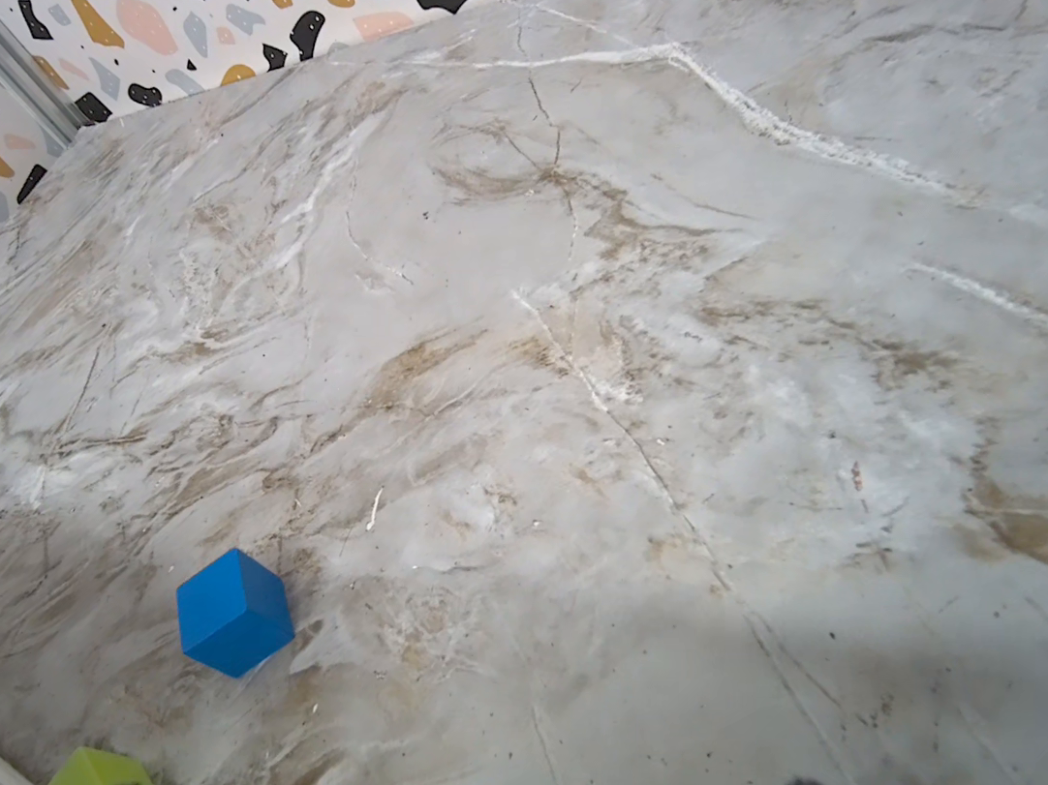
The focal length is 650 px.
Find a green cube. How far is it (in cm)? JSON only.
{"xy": [93, 764], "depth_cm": 23.3}
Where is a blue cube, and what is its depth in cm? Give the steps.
Position in the image: (235, 611)
Endpoints: (199, 572), (264, 659)
Span in pixels = √((264 − 199)² + (659 − 572)²) = 109 px
True span ≈ 4.0 cm
Distance = focal length × true span / span in pixels = 650 × 4.0 / 109 = 23.9 cm
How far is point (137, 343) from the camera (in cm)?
44.1
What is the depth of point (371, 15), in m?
0.58
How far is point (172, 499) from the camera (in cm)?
33.8
